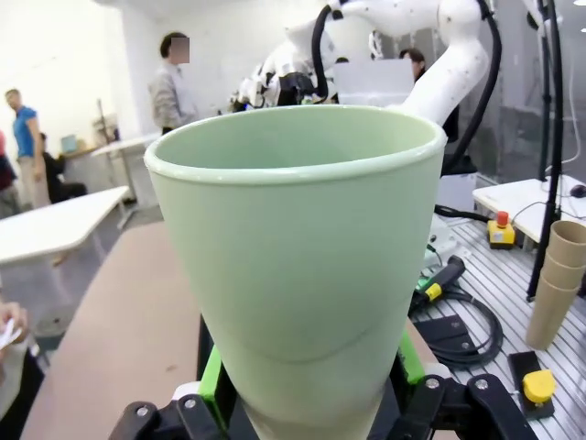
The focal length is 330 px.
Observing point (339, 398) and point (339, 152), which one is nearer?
point (339, 398)

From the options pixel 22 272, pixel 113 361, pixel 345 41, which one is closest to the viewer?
pixel 113 361

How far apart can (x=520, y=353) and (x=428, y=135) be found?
0.632 m

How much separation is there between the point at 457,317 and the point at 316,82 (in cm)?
64.0

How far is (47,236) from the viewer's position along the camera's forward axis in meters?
0.999

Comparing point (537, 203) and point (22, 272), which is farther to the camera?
point (22, 272)

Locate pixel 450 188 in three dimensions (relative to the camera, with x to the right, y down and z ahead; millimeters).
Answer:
(1062, -248, 2062)

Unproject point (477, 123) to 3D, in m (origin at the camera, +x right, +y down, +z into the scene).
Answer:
(0.422, -0.232, 0.653)

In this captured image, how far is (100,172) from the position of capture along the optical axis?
3636 mm

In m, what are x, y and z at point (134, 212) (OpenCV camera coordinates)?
(-1.857, -0.153, 3.628)

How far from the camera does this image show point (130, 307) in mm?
570

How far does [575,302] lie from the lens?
1.851 ft

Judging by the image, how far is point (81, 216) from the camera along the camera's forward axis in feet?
3.717

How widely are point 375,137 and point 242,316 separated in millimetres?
73

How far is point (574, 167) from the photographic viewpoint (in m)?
1.885

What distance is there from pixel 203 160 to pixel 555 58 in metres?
0.570

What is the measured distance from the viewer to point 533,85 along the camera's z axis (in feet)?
7.469

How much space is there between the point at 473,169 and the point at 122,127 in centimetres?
351.9

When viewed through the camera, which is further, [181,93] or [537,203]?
[181,93]

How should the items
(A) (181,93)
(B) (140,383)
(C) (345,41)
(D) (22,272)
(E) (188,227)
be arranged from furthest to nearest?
(C) (345,41) > (D) (22,272) > (A) (181,93) > (B) (140,383) > (E) (188,227)

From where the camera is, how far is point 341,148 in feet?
0.386

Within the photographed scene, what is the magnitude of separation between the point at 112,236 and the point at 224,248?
343.5 cm

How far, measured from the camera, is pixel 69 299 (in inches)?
85.57
